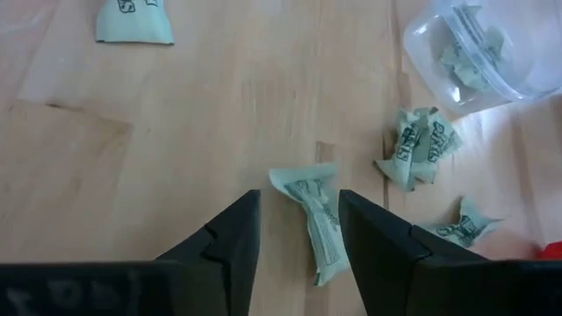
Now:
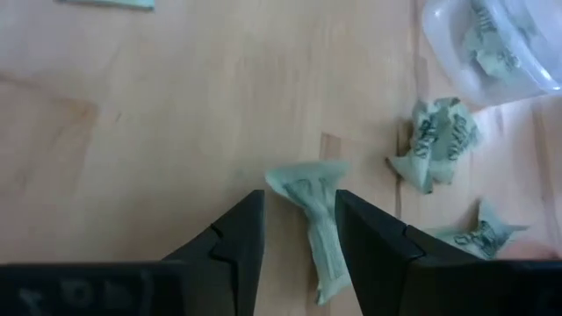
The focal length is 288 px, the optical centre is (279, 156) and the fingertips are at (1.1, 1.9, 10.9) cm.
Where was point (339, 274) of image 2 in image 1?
[335, 260]
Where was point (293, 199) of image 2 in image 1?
[293, 197]
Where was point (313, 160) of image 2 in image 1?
[309, 164]
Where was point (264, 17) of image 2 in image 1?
[263, 43]
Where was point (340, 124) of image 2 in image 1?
[332, 132]
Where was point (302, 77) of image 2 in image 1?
[297, 93]
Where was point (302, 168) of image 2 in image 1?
[300, 171]
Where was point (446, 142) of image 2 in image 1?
[427, 146]
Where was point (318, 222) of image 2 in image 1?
[315, 216]
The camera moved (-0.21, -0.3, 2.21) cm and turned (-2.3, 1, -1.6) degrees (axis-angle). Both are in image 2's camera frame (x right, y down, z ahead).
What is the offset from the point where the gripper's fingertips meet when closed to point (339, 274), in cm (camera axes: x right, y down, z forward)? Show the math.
In image 1: (335, 260)
Lens distortion: small
With the camera's turn undone = (335, 260) rotated by (2.3, -1, 1.6) degrees = (326, 248)
Disparity in y = 248 - 274 = -26 px
Pixels from centre = 248 - 156 = 92 px
Depth = (focal length × move down - pixels from centre × move ahead) / disparity = (288 × (-0.3) - 92 × 2.21) / (-26) = (-86.4 - 203.32) / (-26) = -289.72 / (-26) = 11.1 cm
Right of the camera = (x - centre x) × depth / focal length = (339 - 279) × 11.1 / 288 = 2.3 cm
Down from the camera = (y - centre y) × depth / focal length = (274 - 156) × 11.1 / 288 = 4.5 cm
Offset = (right, down, depth) - fingertips = (2.3, 4.5, 11.1) - (1.1, 1.9, 10.9) = (1.2, 2.6, 0.2) cm
Between the fingers? no
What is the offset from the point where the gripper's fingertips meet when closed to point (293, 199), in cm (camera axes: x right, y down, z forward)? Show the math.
In image 1: (293, 197)
Lens distortion: small
With the camera's turn undone = (293, 197) rotated by (2.3, -1, 1.6) degrees = (287, 186)
Disparity in y = 186 - 199 = -13 px
Pixels from centre = 186 - 156 = 30 px
Depth = (focal length × move down - pixels from centre × move ahead) / disparity = (288 × (-0.3) - 30 × 2.21) / (-13) = (-86.4 - 66.3) / (-13) = -152.7 / (-13) = 11.7 cm
Right of the camera = (x - centre x) × depth / focal length = (293 - 279) × 11.7 / 288 = 0.6 cm
Down from the camera = (y - centre y) × depth / focal length = (199 - 156) × 11.7 / 288 = 1.7 cm
Offset = (right, down, depth) - fingertips = (0.6, 1.7, 11.7) - (1.1, 1.9, 10.9) = (-0.5, -0.2, 0.8) cm
Between the fingers? maybe
